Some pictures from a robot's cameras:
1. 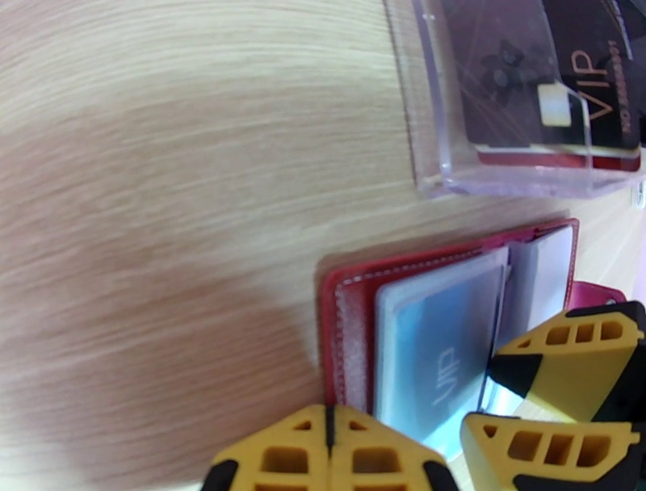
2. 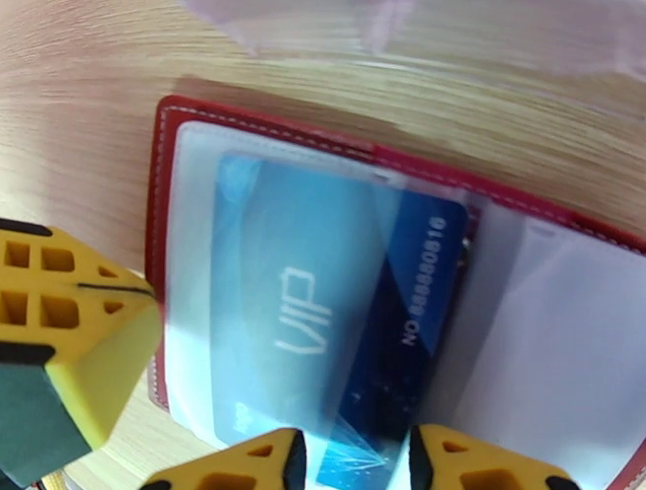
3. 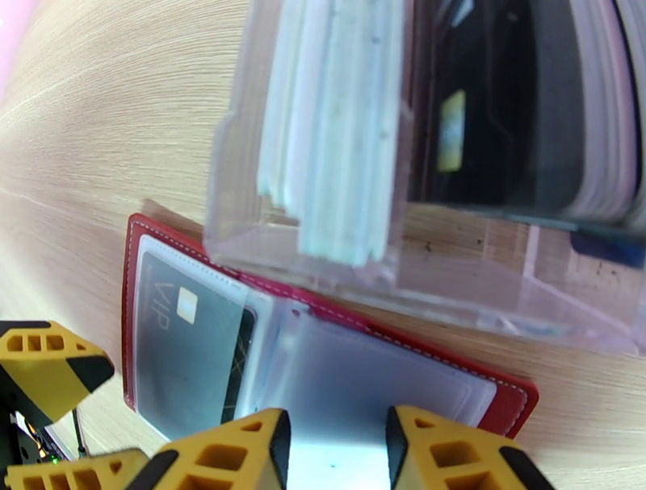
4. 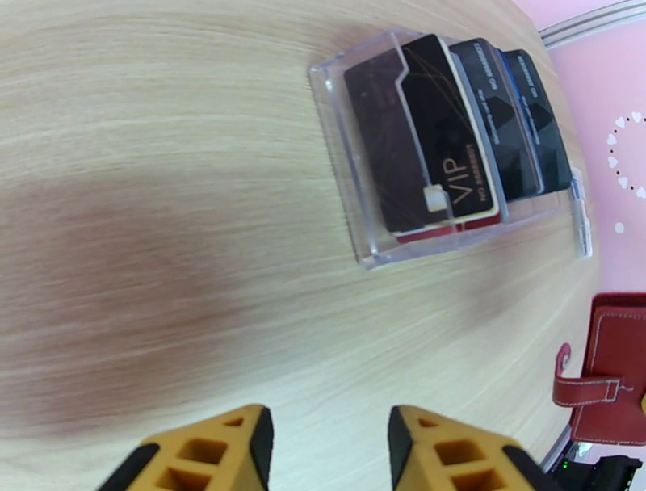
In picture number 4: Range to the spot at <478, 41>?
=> 13.4 cm
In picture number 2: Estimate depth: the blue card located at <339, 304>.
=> 8.7 cm
